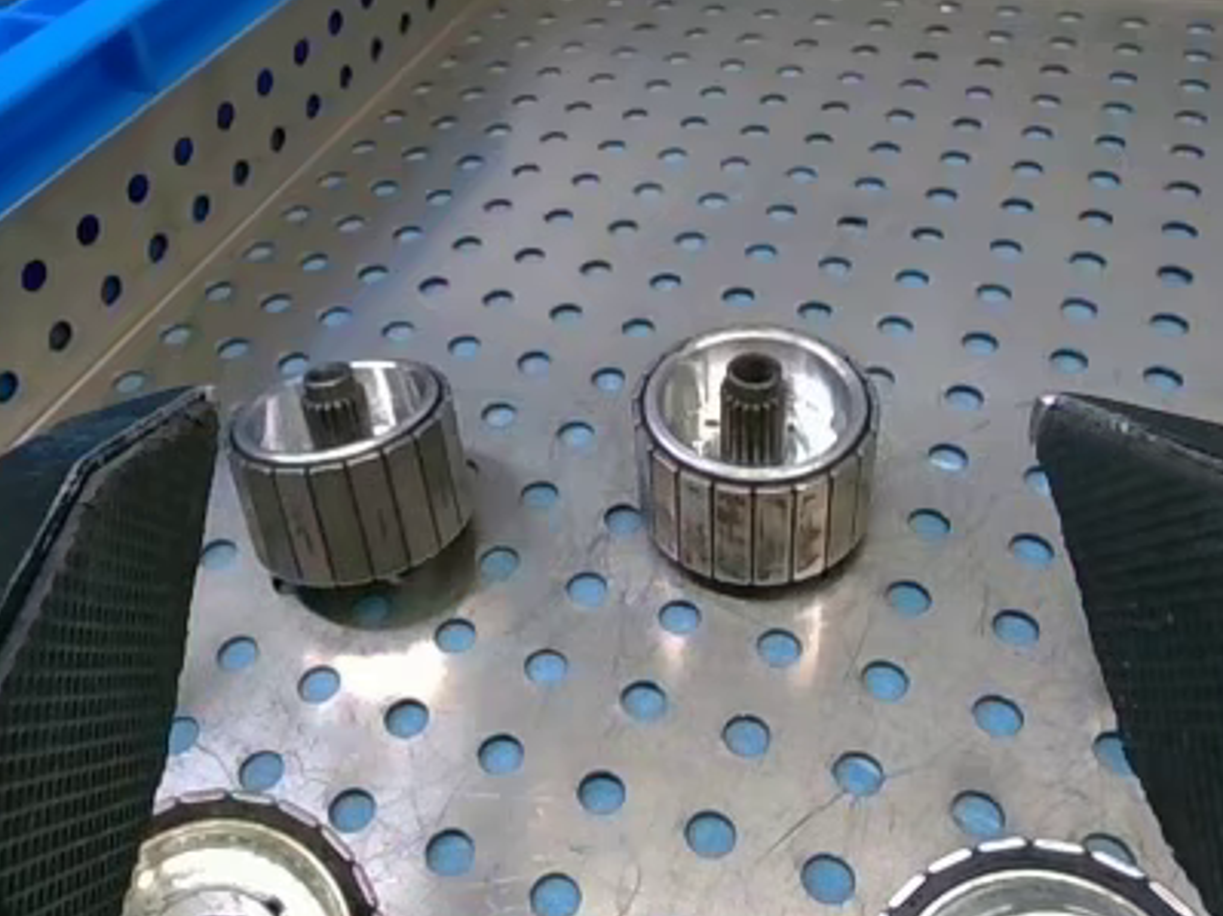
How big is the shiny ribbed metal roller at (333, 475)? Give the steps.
True size ≈ 3.5 cm
Endpoints: (240, 495), (462, 449)
Apparent size = √((462 - 240)² + (495 - 449)²) = 227 px
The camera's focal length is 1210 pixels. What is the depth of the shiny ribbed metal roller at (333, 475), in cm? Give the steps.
Distance = focal length · true size / apparent size = 1210 · 3.5 / 227 = 18.7 cm
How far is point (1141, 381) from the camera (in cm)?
20.6
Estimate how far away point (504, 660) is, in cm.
18.1
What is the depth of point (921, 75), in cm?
29.2
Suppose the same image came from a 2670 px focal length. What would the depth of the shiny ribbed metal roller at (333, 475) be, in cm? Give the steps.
Distance = focal length · true size / apparent size = 2670 · 3.5 / 227 = 41.2 cm
